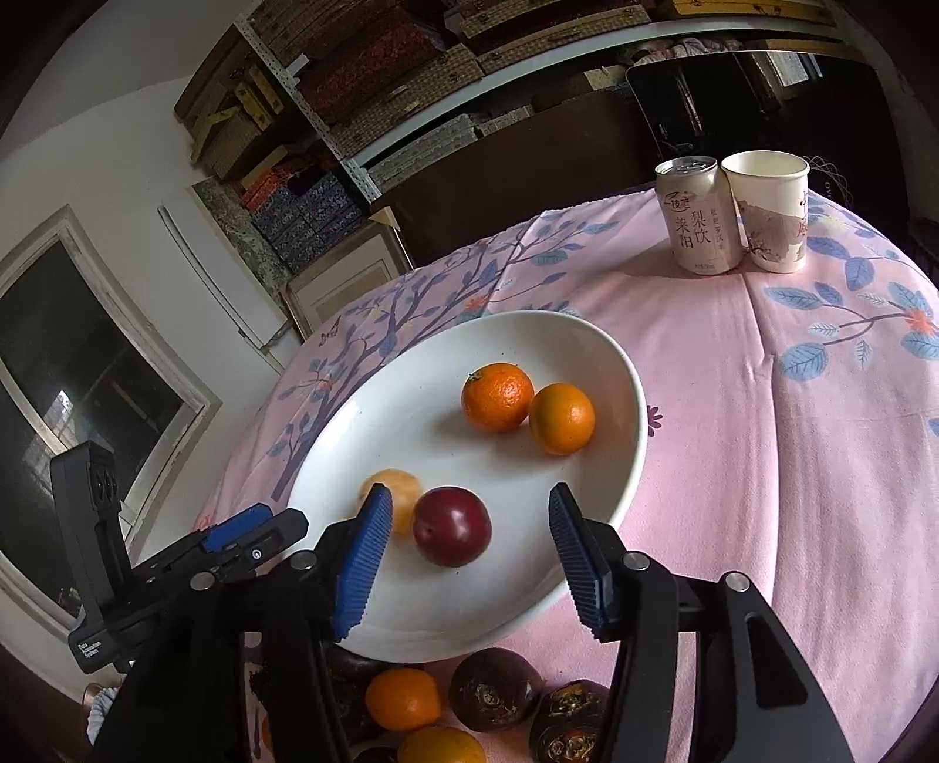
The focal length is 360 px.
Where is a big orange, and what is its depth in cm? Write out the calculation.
Pixel: (562, 419)
Edges: (561, 383), (561, 454)
Apparent size = 454 − 383 = 71 px
True size ≈ 3.7 cm
Distance = focal length × true size ÷ apparent size = 360 × 3.7 ÷ 71 = 18.8 cm
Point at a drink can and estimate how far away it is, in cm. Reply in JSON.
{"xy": [692, 189], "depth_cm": 19.2}
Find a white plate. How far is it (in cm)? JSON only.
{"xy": [425, 613], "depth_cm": 16.5}
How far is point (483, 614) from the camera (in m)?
0.147
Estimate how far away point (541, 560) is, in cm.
15.8
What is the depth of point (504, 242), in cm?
46.6
